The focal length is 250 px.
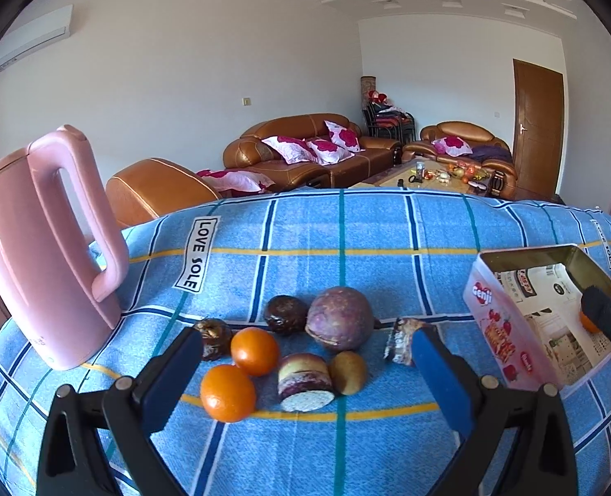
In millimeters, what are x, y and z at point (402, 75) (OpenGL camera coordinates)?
(1594, 2881, -3220)

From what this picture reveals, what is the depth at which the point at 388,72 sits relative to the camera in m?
3.326

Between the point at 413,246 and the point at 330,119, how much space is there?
10.377 feet

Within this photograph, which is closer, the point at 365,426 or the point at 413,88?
the point at 365,426

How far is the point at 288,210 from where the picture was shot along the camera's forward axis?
281mm

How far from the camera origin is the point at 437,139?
2983 mm

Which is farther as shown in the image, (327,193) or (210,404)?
(327,193)

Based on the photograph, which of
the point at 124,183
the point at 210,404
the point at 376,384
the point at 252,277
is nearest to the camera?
the point at 210,404

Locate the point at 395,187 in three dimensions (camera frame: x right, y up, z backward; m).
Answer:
(0.109, 0.074, -0.289)

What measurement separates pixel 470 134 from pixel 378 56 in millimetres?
2069

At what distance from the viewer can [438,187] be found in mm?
1425

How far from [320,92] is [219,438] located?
12.069 ft

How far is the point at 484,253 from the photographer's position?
0.190 m

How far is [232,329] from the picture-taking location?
0.206 metres

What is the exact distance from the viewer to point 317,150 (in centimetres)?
227.9

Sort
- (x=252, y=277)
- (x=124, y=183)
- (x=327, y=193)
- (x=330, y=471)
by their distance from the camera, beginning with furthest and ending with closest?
(x=124, y=183), (x=327, y=193), (x=252, y=277), (x=330, y=471)

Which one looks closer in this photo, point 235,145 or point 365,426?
point 365,426

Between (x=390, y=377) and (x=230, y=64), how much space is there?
277.1 centimetres

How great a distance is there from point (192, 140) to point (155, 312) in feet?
7.332

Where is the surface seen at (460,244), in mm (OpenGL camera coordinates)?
(169, 5, -237)

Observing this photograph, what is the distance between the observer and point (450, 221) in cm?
25.0

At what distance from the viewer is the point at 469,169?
155.1cm

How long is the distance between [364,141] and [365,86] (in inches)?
58.37
